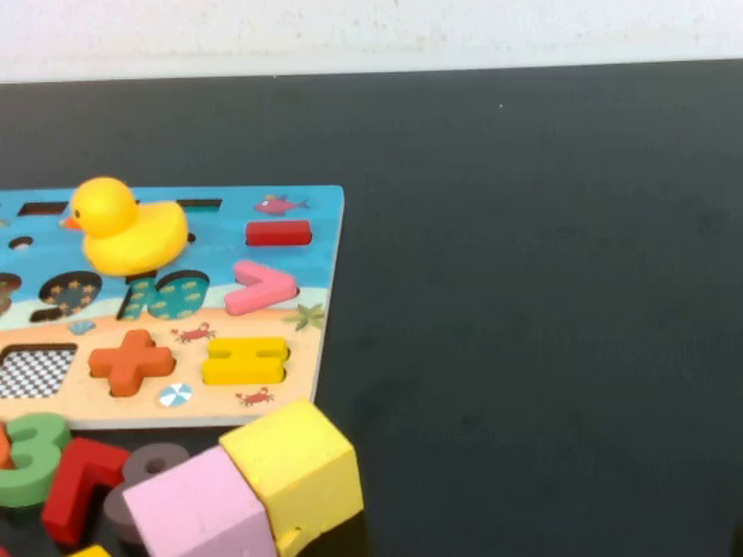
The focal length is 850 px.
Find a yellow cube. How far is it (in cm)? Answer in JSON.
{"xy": [295, 471], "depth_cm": 28.3}
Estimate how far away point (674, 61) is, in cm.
57.0
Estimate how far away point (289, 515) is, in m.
0.286
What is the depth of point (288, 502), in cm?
28.2
